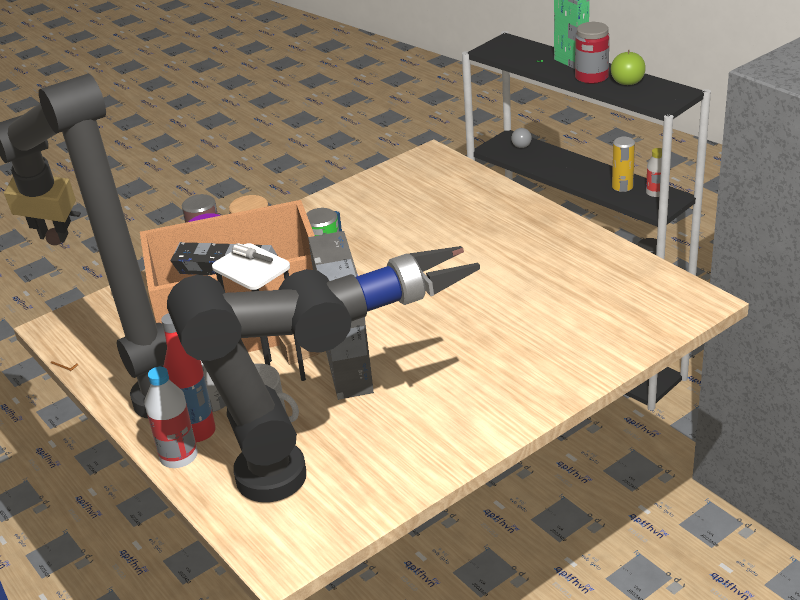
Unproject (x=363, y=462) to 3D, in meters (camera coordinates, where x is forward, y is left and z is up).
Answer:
(1.871, 0.057, -0.256)

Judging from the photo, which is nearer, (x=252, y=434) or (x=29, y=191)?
(x=252, y=434)

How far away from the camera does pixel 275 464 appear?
1.803 metres

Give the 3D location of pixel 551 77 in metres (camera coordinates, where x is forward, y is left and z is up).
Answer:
(2.921, -0.372, 0.547)

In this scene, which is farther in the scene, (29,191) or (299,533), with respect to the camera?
(29,191)

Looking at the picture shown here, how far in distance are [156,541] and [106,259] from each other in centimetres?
130.2

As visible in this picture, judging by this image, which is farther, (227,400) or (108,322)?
(108,322)

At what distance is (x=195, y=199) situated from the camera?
2338 millimetres

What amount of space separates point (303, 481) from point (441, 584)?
3.438 feet

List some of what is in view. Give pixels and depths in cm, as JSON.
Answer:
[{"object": "bottle", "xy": [189, 382], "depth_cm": 187.1}]

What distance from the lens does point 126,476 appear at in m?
3.162

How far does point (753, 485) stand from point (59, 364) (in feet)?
5.340

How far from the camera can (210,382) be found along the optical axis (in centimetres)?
195.7

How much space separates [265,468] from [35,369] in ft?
6.510

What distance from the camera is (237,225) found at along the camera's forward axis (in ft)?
7.201

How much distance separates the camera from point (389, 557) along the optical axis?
9.382 feet

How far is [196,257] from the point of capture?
2.118 meters

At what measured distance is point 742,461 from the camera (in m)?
2.804
